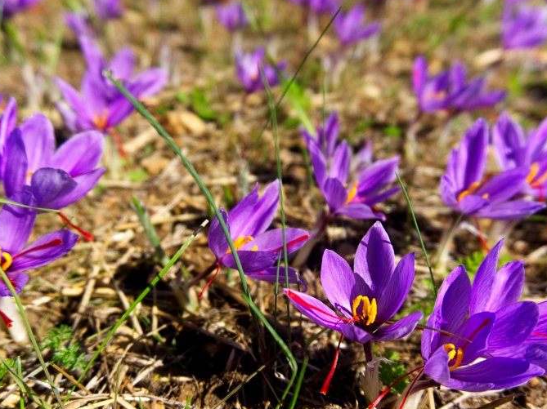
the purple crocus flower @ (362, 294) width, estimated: 1.6 inches
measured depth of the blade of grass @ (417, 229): 8.2 inches
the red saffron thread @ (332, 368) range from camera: 8.6 inches
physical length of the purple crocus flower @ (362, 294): 2.3 inches
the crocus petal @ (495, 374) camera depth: 7.5 inches
